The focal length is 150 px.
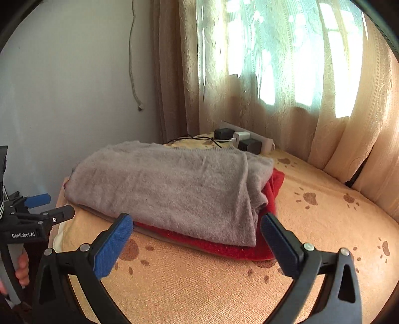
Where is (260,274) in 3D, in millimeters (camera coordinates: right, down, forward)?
(84, 138, 155)

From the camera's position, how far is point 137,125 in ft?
3.237

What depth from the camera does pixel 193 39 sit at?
0.544 metres

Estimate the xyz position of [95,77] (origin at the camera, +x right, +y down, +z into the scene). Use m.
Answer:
(-0.646, -0.589, 0.676)

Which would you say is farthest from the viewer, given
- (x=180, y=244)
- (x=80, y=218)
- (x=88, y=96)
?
(x=88, y=96)

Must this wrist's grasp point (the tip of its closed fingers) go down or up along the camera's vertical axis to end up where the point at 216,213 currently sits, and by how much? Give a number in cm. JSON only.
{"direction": "down", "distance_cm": 2.5}

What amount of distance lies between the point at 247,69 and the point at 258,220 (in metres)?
0.523

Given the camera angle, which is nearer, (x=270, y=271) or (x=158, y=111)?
(x=270, y=271)

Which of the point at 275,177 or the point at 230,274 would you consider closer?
the point at 230,274

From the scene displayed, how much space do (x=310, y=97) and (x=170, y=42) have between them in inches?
30.81

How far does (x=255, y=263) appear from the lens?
171 mm

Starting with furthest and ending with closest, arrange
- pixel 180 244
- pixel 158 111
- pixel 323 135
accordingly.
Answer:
1. pixel 158 111
2. pixel 323 135
3. pixel 180 244

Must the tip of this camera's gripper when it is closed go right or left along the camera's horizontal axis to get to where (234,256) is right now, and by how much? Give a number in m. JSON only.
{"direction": "right", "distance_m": 0.048}

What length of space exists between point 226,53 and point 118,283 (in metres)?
0.767

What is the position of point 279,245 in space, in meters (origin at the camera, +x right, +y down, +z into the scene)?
(0.049, 0.045, 0.074)

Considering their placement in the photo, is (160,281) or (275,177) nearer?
(160,281)

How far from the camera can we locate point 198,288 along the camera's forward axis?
0.149 metres

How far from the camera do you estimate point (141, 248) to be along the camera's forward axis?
20.1 centimetres

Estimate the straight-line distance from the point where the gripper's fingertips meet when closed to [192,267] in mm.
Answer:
105

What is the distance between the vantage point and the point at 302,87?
32.1 cm

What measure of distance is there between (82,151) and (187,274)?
106.7 cm

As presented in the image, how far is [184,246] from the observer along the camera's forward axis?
20.6 cm

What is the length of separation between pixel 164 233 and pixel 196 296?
0.330ft

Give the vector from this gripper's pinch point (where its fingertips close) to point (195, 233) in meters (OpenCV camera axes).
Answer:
(-0.003, 0.045, 0.057)

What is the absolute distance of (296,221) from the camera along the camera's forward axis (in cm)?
22.1

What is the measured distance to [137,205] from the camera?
0.224 meters

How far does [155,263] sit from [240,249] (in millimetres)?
118
